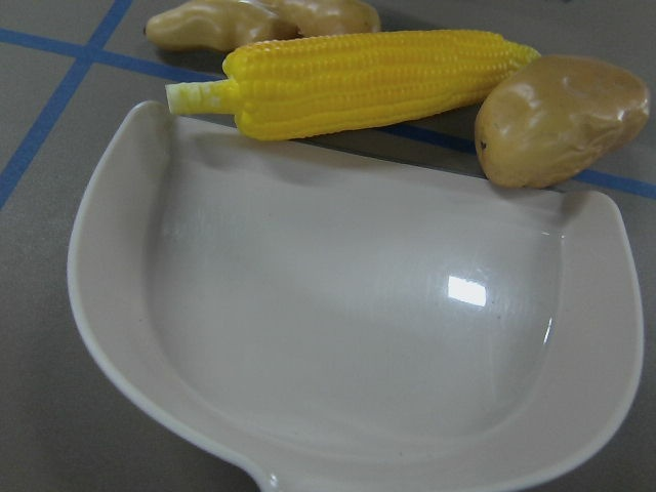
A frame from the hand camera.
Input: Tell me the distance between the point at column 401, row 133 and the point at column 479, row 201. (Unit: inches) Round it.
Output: 2
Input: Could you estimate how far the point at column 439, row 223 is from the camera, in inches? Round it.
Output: 10
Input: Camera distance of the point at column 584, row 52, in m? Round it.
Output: 0.32
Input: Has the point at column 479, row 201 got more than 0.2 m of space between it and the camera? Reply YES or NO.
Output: YES
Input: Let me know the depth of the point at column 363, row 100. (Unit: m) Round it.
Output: 0.24
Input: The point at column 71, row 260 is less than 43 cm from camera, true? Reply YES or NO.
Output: YES
